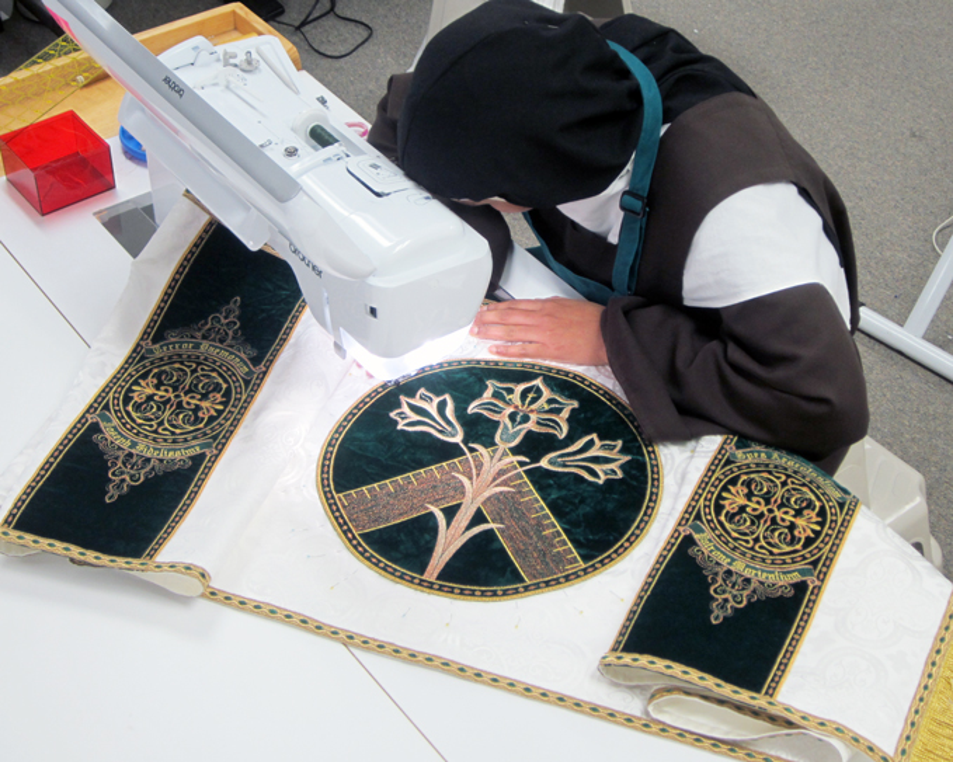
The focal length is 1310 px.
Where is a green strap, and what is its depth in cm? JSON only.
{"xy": [628, 197], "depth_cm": 157.4}
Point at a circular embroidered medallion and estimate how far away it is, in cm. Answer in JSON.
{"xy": [489, 479], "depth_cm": 148.0}
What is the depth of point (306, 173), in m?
1.325
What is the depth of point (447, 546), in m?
1.429
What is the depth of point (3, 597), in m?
1.387
